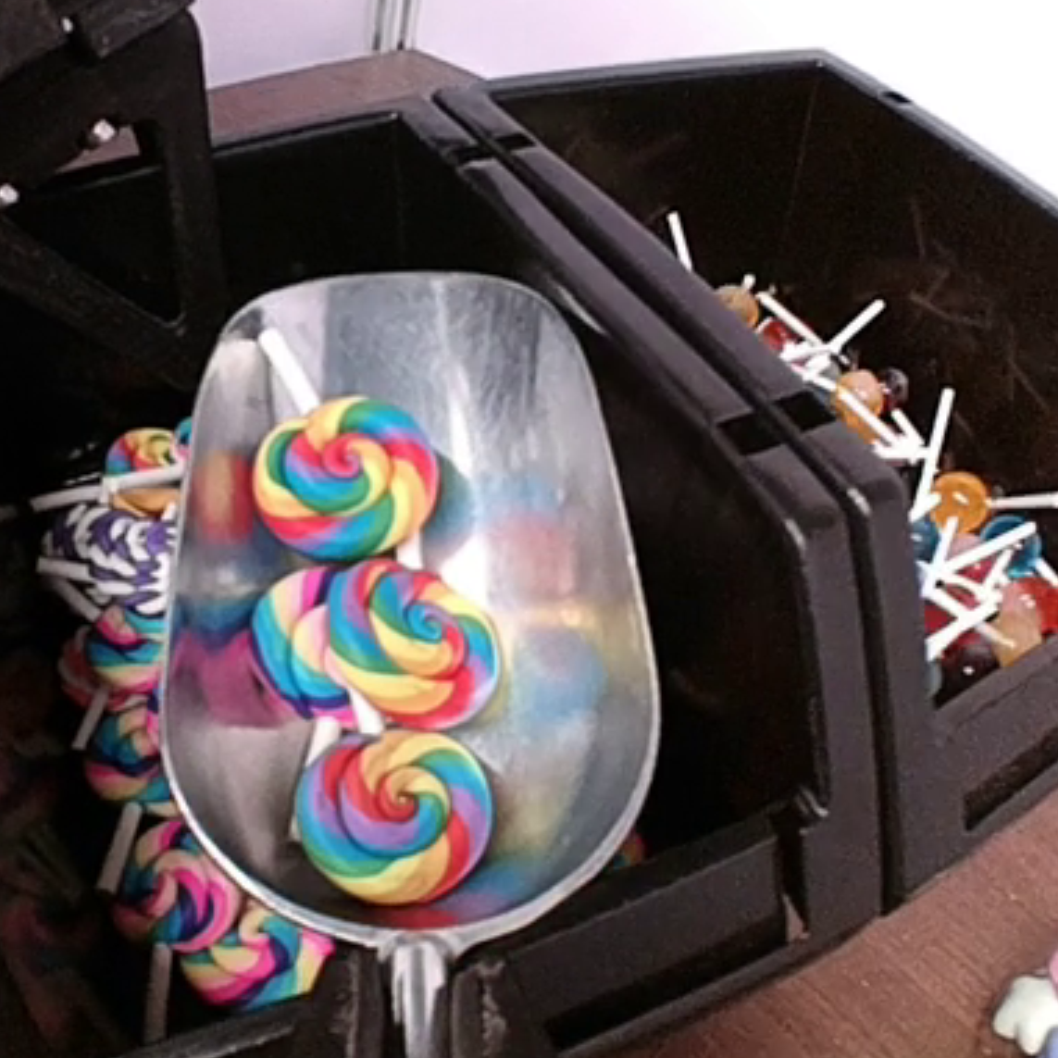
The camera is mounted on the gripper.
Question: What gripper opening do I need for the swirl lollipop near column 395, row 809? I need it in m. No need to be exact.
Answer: 0.02 metres.

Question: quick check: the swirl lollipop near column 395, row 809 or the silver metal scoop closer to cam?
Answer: The swirl lollipop.

